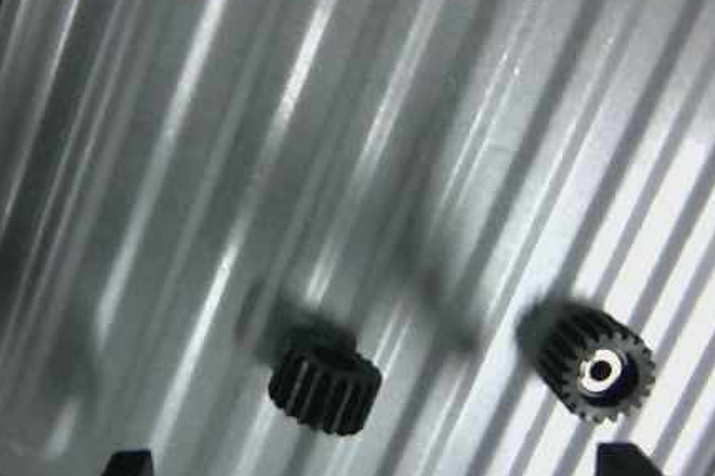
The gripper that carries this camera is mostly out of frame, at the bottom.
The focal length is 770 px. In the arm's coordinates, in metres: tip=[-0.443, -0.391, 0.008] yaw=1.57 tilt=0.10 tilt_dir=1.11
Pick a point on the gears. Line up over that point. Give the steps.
Gears: pixel (327, 390)
Spot straight below the gripper: (361, 441)
Offset right in the image ≈ -0.010 m
Offset up in the image ≈ 0.021 m
Image right, in the arm's axes = (cos(yaw), sin(yaw)) = (cos(1.57), sin(1.57)) = (0.001, 1.000)
Image up, in the arm's axes = (-sin(yaw), cos(yaw)) = (-1.000, 0.001)
Move = offset right * image right + offset up * image up = -0.010 * (0.001, 1.000) + 0.021 * (-1.000, 0.001) = (-0.021, -0.010) m
New position = tip + move = (-0.443, -0.391) + (-0.021, -0.010) = (-0.464, -0.401) m
Distance to move = sqrt((-0.021)^2 + (-0.010)^2) = 0.023 m
Lined up before the move (within 0.02 m)? 0.023 >= 0.02, so no
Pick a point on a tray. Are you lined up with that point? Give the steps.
Tray: pixel (277, 43)
Spot straight below the gripper: (361, 441)
Offset right in the image ≈ -0.016 m
Offset up in the image ≈ 0.088 m
Image right, in the arm's axes = (cos(yaw), sin(yaw)) = (cos(1.57), sin(1.57)) = (0.001, 1.000)
Image up, in the arm's axes = (-sin(yaw), cos(yaw)) = (-1.000, 0.001)
Move = offset right * image right + offset up * image up = -0.016 * (0.001, 1.000) + 0.088 * (-1.000, 0.001) = (-0.088, -0.016) m
New position = tip + move = (-0.443, -0.391) + (-0.088, -0.016) = (-0.531, -0.407) m
Distance to move = sqrt((-0.088)^2 + (-0.016)^2) = 0.089 m
Lined up (within 0.02 m)? 0.089 >= 0.02, so no
